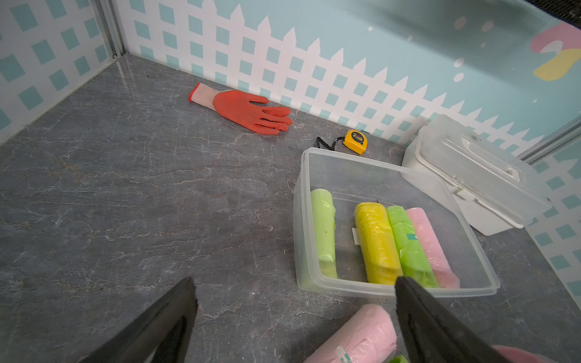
The side offset from the fingertips to the yellow roll located at [372, 222] works out to 5.2 inches to the right.
The off-center distance of the green roll located at [416, 267] from the gripper centerline is 7.6 inches to the right.
The gripper's remaining advance to be level with the yellow roll located at [372, 222] is 8.1 inches.
Seen from the wrist camera, the glove located at [263, 120] is offset from the fingertips by 2.7 inches to the left.
